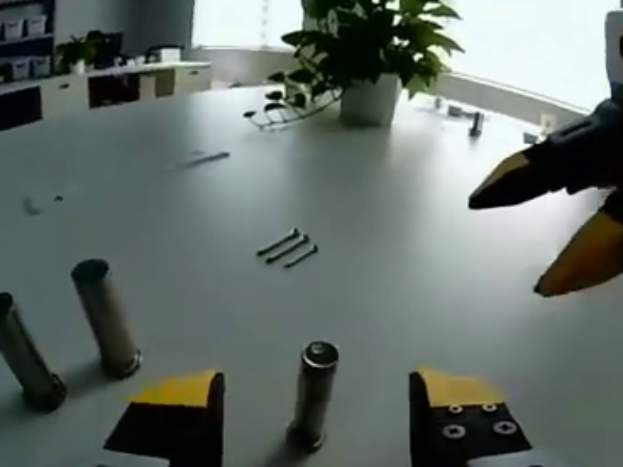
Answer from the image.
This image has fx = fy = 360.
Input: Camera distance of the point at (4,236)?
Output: Estimated at 25.7 centimetres.
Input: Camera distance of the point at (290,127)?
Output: Estimated at 70.5 centimetres.
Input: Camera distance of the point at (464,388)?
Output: Estimated at 9.5 centimetres.
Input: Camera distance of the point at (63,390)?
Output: Estimated at 14.5 centimetres.
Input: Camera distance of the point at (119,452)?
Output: Estimated at 6.1 centimetres.
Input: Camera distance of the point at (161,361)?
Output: Estimated at 18.2 centimetres.
